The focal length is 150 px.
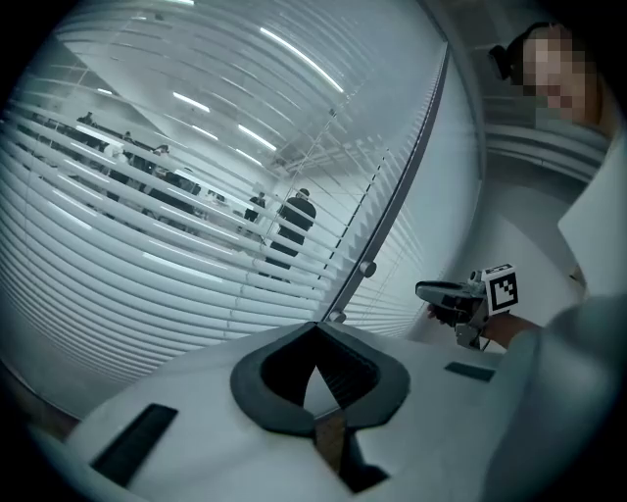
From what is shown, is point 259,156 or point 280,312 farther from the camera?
point 280,312

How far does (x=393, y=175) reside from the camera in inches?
9.81

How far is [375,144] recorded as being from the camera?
210 mm

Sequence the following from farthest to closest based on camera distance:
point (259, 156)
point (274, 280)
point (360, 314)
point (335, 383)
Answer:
point (360, 314), point (274, 280), point (259, 156), point (335, 383)

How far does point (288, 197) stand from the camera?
18.0 centimetres

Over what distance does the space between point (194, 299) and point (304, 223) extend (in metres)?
0.183

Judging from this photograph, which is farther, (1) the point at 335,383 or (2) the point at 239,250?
(2) the point at 239,250

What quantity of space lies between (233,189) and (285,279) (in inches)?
5.76

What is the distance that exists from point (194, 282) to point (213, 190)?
114 millimetres

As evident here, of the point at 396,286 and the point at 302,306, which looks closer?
the point at 302,306

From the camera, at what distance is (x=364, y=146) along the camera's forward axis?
20.3 centimetres

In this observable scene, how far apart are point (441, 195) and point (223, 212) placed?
1.985 feet

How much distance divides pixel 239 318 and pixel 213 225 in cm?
14.1

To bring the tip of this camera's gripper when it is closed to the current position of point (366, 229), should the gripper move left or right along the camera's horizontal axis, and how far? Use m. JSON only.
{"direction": "right", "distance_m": 0.091}

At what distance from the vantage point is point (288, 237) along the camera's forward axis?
0.665ft

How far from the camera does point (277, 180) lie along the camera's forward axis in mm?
167

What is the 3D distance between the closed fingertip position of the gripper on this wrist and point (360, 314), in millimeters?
302

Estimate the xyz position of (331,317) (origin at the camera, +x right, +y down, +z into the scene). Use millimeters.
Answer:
(34, 125, 265)

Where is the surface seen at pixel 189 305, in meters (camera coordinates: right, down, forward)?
(-0.166, 0.073, 0.157)

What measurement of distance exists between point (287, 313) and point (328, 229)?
0.157m

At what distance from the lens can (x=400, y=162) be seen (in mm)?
247

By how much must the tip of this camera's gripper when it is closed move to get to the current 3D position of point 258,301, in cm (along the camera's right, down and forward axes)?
(-9.1, 2.2, 9.8)

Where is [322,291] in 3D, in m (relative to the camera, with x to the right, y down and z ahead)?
(0.017, 0.075, 0.265)

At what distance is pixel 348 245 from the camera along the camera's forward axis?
0.258 metres

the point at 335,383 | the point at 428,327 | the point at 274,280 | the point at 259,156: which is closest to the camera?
the point at 335,383

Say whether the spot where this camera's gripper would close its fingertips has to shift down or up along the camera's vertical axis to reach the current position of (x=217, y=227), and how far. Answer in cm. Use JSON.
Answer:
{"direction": "up", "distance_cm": 8.0}

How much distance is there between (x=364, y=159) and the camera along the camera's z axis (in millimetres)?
212
